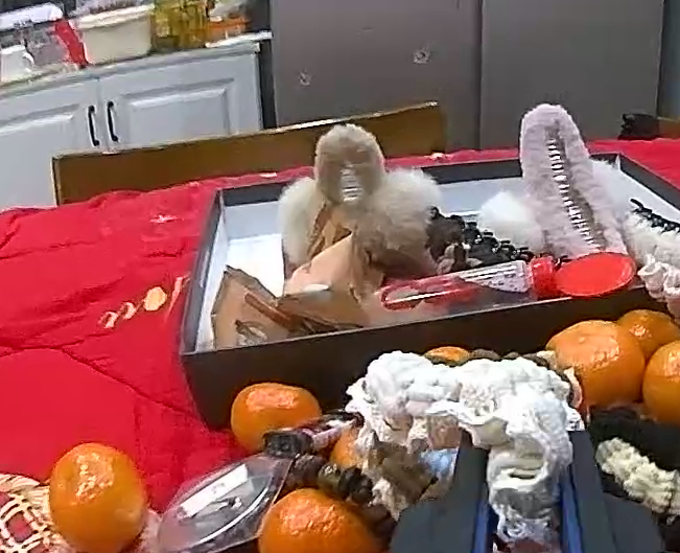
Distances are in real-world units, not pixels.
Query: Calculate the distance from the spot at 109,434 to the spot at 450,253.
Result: 20cm.
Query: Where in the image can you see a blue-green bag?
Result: Blue-green bag not visible.
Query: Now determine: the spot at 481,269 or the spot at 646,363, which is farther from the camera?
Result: The spot at 481,269.
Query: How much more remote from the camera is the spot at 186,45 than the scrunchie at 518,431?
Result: 155cm.
